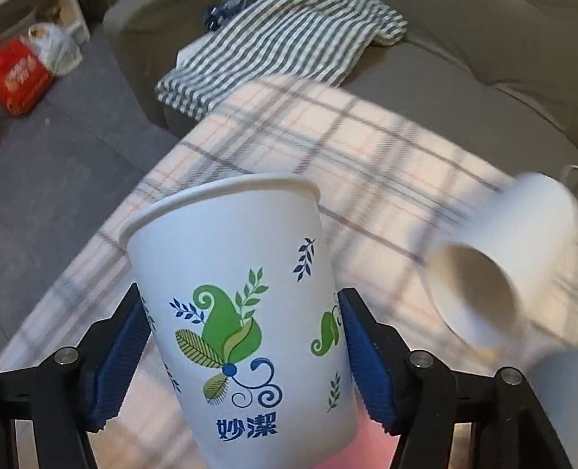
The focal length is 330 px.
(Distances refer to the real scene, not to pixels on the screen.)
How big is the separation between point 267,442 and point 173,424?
10.7 cm

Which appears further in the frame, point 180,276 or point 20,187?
point 20,187

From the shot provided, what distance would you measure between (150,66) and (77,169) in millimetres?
463

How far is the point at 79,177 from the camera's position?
829mm

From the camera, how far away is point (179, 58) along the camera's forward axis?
59.6 centimetres

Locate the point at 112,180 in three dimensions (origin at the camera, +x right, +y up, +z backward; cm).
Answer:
(-48.8, 14.6, -82.9)

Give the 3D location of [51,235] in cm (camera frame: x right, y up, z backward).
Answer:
(-63.8, -1.5, -74.4)

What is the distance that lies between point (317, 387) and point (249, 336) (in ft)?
0.08

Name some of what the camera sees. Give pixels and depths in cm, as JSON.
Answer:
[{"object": "paper cup", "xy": [245, 327], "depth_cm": 7.7}, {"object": "plaid-covered worktop", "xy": [380, 143], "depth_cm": 24.5}]

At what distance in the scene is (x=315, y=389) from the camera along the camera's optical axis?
8.0 cm

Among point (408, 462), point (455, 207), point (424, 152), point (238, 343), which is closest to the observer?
point (408, 462)

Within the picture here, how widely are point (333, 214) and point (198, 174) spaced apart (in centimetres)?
9.5

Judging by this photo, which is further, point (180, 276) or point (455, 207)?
point (455, 207)

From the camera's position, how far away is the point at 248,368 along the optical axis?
0.08 metres

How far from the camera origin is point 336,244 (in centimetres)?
20.6

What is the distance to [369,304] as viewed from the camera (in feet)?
0.62

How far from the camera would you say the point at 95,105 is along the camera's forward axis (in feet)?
3.17

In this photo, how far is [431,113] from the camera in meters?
0.56
